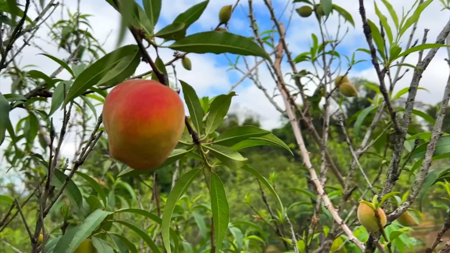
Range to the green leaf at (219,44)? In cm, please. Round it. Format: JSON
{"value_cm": 36}
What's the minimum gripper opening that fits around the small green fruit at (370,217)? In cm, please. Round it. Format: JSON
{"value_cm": 4}
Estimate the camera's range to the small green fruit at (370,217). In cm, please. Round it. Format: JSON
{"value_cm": 49}
